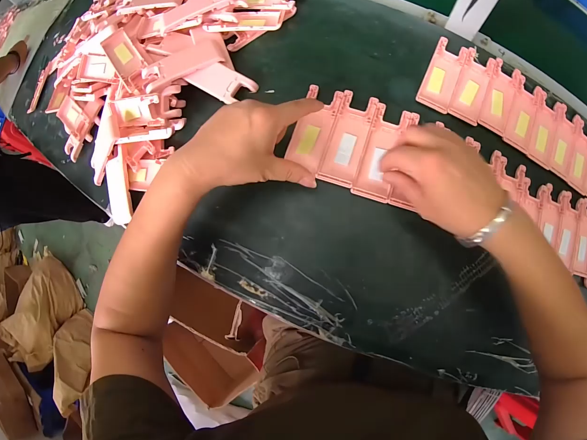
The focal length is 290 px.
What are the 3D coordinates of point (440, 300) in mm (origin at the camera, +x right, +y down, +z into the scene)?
(154, 89, 274)

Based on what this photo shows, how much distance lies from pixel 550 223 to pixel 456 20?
0.284m

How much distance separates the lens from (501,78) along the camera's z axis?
0.263m

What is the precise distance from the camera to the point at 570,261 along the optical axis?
0.798ft

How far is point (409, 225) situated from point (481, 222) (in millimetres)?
117

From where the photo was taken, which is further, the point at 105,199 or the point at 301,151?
the point at 105,199

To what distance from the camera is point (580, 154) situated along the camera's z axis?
241 mm

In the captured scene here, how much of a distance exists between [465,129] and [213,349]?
124.9 centimetres

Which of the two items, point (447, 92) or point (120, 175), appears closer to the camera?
point (447, 92)

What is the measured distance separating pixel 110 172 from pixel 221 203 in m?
0.164

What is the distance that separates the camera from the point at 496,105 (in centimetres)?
26.8

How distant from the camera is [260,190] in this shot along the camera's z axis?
32.1 cm

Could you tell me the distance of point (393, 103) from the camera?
29.1 cm

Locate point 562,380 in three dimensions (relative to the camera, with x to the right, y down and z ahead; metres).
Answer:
(0.230, 0.153, 0.143)

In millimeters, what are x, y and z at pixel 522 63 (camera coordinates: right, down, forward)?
(308, -221, 264)

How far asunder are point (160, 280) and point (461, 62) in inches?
16.02

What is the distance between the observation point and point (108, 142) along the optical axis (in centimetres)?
30.0

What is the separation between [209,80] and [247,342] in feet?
1.533

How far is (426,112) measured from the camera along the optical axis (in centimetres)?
28.7

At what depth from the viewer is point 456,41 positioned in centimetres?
27.2
